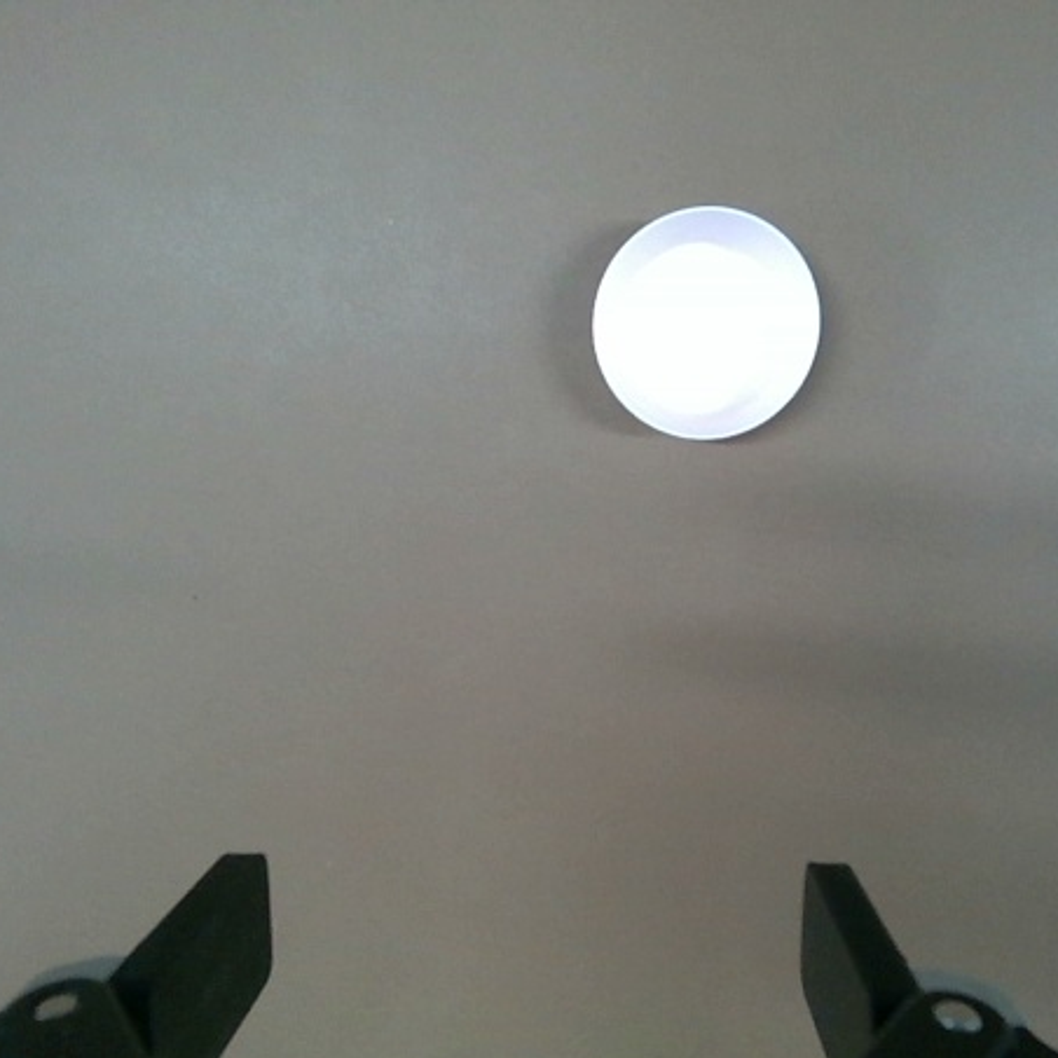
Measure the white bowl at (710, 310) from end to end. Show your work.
True size ~ 12.1 cm
Opposite edges: (624, 404), (787, 242)
Size in the image = sqrt((787 - 624)**2 + (404 - 242)**2) = 230 px
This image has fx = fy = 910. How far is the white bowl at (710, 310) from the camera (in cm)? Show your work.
Distance from the camera = focal length * true size / size in the image = 910 * 12.1 / 230 = 47.9 cm
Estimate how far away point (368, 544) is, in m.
0.55
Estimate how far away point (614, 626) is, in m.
0.56
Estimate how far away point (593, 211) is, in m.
0.51
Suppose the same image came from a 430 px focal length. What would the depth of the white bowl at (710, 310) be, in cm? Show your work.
Distance from the camera = focal length * true size / size in the image = 430 * 12.1 / 230 = 22.6 cm
